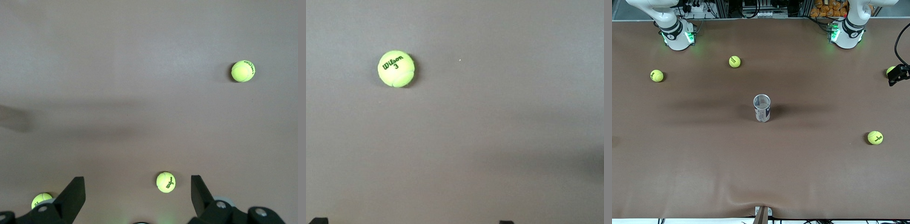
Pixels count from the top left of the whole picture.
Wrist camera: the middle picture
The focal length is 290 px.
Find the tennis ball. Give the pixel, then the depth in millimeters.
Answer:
(396, 69), 516 millimeters

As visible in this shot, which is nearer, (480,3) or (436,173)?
(480,3)

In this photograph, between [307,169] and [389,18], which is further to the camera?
[307,169]

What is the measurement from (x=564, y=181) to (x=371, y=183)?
0.405 meters

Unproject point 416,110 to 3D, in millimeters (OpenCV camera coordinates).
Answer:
(-78, -3, 584)

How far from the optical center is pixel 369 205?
60.9cm

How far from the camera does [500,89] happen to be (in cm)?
58.0

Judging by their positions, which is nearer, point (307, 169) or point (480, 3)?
point (480, 3)

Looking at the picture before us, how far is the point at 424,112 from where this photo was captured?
23.01 inches

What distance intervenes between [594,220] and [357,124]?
536mm

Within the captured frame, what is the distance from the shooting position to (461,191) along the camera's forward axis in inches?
23.80

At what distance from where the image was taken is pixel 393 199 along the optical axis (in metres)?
0.607

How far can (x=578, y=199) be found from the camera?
0.606 meters

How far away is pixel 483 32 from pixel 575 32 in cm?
17.2

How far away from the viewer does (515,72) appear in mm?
575

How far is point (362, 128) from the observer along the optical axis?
0.588 m

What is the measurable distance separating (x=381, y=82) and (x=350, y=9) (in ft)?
0.499

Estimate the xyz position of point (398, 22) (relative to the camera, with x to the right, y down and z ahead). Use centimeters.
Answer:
(-11.0, -17.5, 56.3)
